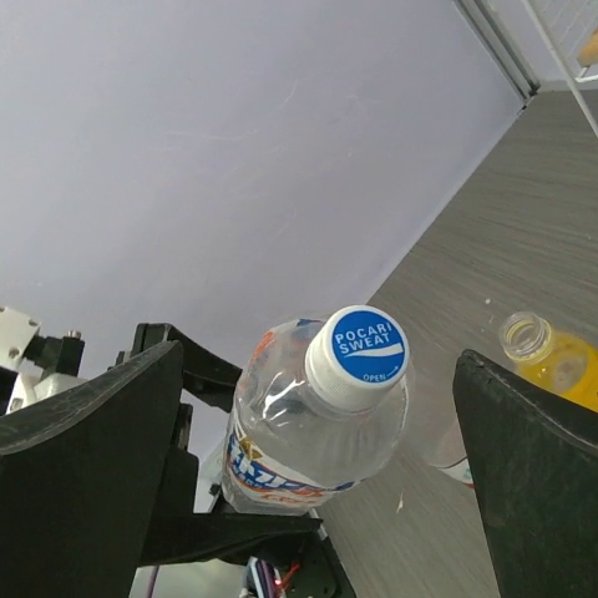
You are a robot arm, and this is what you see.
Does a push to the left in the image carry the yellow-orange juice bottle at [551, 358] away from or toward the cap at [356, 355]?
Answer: toward
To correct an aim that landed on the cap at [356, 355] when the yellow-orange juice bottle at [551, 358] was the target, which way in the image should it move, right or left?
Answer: right
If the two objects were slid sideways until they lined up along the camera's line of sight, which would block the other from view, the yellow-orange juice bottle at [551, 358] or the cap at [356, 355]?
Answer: the cap
